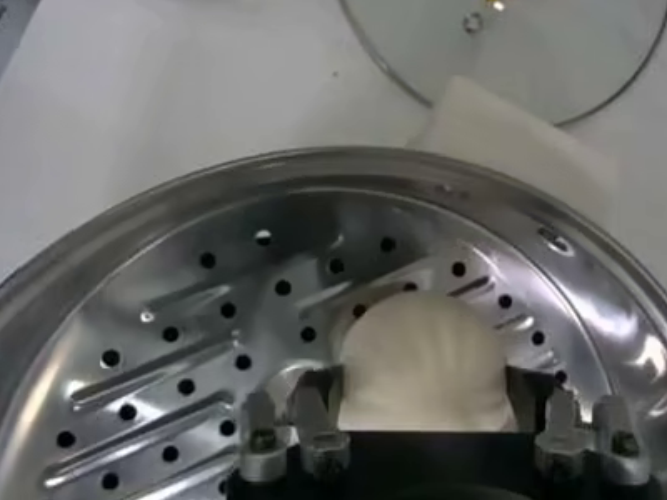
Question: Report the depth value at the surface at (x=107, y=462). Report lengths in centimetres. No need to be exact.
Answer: 23 cm.

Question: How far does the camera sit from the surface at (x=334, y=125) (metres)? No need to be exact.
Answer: 0.39 m.

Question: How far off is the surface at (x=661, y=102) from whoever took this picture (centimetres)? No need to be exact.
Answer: 41 cm.

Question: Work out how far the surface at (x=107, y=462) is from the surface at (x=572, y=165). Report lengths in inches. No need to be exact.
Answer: 9 in.

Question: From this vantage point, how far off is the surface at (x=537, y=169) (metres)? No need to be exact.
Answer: 0.20 m.

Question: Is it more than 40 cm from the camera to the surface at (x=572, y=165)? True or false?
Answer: False.

